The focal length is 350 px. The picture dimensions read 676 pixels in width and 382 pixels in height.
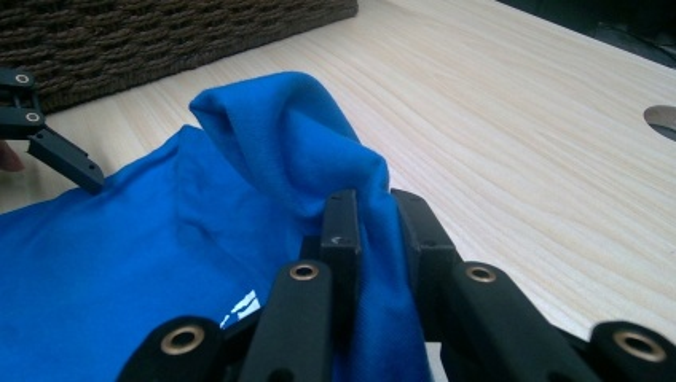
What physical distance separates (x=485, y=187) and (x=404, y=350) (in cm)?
17.1

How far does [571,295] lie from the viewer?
17.1 centimetres

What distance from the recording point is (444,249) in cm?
7.1

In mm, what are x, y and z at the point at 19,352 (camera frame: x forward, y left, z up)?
(150, 138, -70)

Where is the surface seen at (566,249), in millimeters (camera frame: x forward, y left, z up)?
(188, -125, -32)

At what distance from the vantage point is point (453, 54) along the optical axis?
32.3 cm

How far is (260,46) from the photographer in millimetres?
329

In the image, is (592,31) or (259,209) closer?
(259,209)

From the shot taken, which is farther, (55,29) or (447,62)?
(447,62)

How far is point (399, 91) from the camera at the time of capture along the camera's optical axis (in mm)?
284

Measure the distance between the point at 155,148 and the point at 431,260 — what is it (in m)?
0.215

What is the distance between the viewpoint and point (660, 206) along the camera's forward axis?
208mm

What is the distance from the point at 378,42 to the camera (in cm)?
33.9

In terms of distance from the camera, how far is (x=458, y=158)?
0.764 ft

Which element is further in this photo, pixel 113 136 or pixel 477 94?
pixel 477 94

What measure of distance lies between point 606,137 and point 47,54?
1.296 feet

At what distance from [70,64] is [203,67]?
9.5 centimetres
